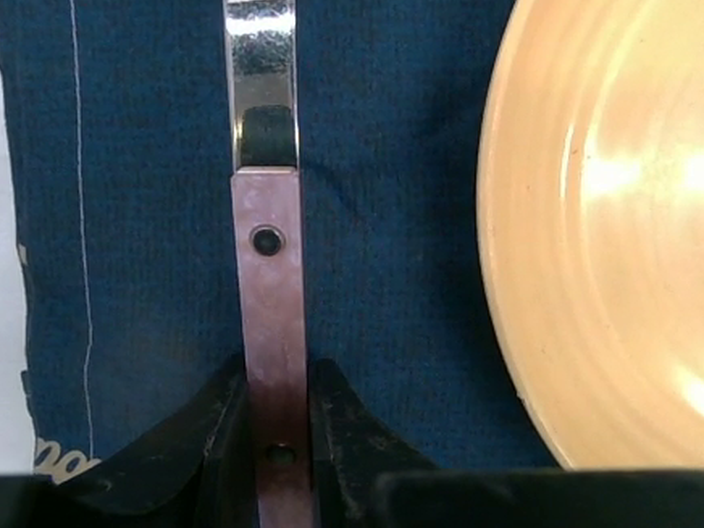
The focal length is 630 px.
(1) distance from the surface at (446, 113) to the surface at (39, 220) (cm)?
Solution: 10.5 centimetres
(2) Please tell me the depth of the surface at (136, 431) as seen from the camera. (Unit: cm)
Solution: 16.2 centimetres
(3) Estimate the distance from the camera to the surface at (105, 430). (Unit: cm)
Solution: 16.1 centimetres
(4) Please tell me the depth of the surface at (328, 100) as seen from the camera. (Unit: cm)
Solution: 15.3 centimetres
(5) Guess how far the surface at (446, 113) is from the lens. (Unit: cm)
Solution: 15.3 centimetres
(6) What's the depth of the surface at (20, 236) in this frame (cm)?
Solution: 15.8 centimetres
